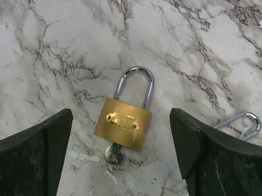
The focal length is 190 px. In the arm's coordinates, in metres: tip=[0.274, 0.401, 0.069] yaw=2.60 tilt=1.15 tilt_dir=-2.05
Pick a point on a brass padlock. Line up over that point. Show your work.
Brass padlock: at (122, 121)
Where the gripper would land: (127, 116)
Offset right in the image ≈ -0.005 m
Offset up in the image ≈ -0.004 m
Image right, in the arm's axes = (cos(yaw), sin(yaw)) = (cos(2.60), sin(2.60)) = (-0.857, 0.516)
Image up, in the arm's axes = (-sin(yaw), cos(yaw)) = (-0.516, -0.857)
Move = offset right · image right + offset up · image up = -0.005 · (-0.857, 0.516) + (-0.004) · (-0.516, -0.857) = (0.006, 0.001) m
Goal = tip + move = (0.274, 0.401) + (0.006, 0.001) = (0.280, 0.402) m
Distance to move = √(0.006² + 0.001²) = 0.006 m
Lined up already (within 0.02 m)? 0.006 < 0.02, so yes
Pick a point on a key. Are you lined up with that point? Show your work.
Key: at (113, 155)
Where the gripper would land: (127, 116)
Offset right in the image ≈ -0.016 m
Offset up in the image ≈ -0.035 m
Image right, in the arm's axes = (cos(yaw), sin(yaw)) = (cos(2.60), sin(2.60)) = (-0.857, 0.516)
Image up, in the arm's axes = (-sin(yaw), cos(yaw)) = (-0.516, -0.857)
Move = offset right · image right + offset up · image up = -0.016 · (-0.857, 0.516) + (-0.035) · (-0.516, -0.857) = (0.032, 0.022) m
Goal = tip + move = (0.274, 0.401) + (0.032, 0.022) = (0.306, 0.423) m
Distance to move = √(0.032² + 0.022²) = 0.039 m
Lined up (within 0.02 m)? 0.039 ≥ 0.02, so no
